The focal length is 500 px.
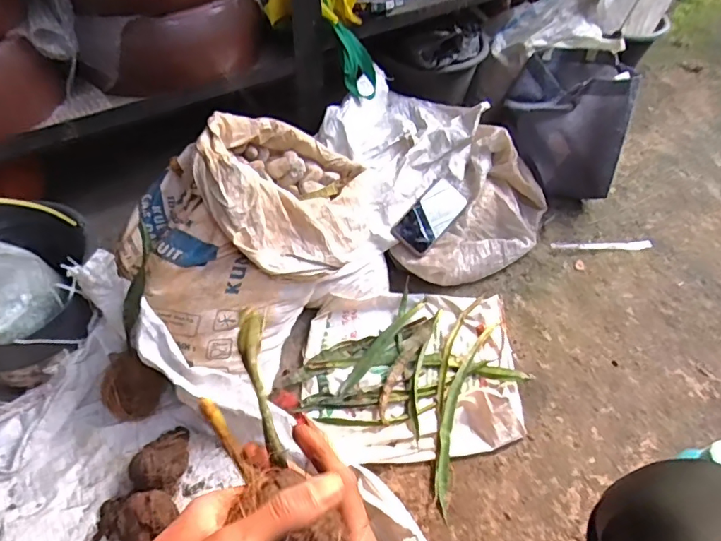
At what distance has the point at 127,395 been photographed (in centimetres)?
71.3

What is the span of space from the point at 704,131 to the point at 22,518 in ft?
4.923

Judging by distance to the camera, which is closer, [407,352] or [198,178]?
[198,178]

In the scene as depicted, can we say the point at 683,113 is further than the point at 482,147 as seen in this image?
Yes

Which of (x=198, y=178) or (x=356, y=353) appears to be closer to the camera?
(x=198, y=178)

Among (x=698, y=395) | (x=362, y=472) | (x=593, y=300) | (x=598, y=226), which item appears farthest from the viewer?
(x=598, y=226)

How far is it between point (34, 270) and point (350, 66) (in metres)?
0.602

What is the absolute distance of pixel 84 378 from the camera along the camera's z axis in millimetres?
757

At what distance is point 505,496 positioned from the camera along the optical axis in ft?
2.311

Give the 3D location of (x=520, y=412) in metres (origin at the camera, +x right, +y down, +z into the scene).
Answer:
(0.244, 0.216, 0.763)

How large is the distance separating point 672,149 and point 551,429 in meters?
0.770

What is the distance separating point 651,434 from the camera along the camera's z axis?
2.506 ft

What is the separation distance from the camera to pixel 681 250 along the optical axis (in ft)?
3.246

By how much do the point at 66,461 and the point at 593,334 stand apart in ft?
2.838

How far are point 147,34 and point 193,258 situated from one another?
33.9 cm

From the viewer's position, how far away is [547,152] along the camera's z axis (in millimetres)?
1005

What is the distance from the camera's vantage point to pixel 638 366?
836mm

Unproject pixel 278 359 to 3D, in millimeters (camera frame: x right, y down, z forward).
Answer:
(-131, 143, 801)

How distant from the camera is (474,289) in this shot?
0.927 meters

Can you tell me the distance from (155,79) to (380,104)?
43.6 centimetres

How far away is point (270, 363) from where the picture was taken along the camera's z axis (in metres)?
0.781

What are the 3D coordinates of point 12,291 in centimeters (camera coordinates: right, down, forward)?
(-46.5, 2.8, 66.8)

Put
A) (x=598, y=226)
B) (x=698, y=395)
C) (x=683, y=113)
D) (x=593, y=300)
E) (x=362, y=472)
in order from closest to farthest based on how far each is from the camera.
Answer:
(x=362, y=472) → (x=698, y=395) → (x=593, y=300) → (x=598, y=226) → (x=683, y=113)
